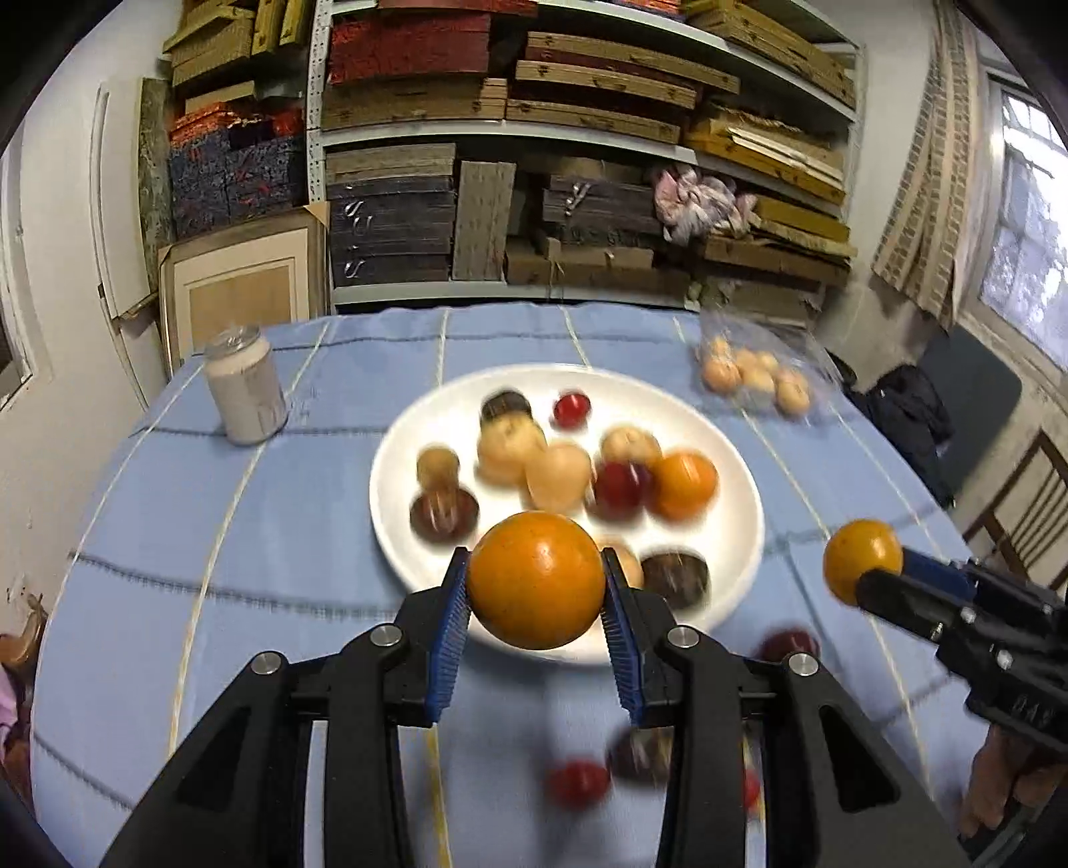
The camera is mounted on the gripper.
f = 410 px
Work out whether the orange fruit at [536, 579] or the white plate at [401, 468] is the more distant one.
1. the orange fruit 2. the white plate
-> 2
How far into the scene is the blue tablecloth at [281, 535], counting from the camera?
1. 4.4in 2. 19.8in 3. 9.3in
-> 3
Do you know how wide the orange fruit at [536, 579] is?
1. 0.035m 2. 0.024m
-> 1
